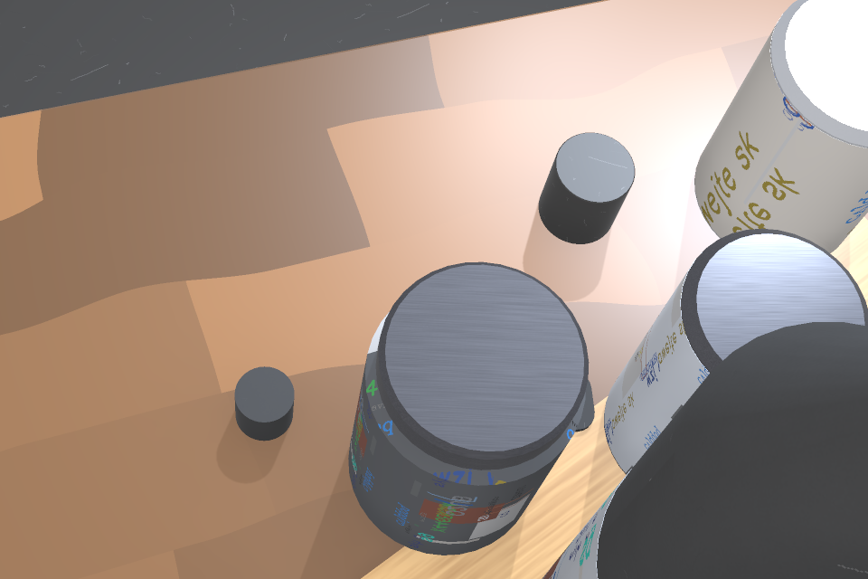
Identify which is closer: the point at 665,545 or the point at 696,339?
the point at 665,545

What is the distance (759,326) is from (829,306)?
0.027m

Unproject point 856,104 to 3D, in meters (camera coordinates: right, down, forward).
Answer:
(0.158, -0.069, 0.512)

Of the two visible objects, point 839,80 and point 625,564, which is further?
point 839,80

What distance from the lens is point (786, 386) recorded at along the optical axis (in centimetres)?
29.4

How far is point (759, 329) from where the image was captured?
454 mm

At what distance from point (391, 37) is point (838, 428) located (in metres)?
1.362

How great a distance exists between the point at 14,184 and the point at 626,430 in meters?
0.277

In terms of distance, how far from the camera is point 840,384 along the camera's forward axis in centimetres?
28.0

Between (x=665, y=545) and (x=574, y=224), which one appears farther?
(x=574, y=224)

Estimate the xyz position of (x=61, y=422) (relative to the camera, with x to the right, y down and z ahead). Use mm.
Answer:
(-147, 52, 541)

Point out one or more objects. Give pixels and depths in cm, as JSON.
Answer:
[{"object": "cylinder", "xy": [586, 187], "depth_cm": 56.9}, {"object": "jar", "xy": [465, 406], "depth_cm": 43.3}]

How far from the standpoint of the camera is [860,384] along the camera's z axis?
0.902ft

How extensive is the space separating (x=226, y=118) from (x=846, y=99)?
0.265 metres

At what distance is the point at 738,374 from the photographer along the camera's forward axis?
31.3 cm

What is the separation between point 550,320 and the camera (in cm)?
45.0

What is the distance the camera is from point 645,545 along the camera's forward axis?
33.2cm

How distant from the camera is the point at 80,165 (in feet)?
1.934
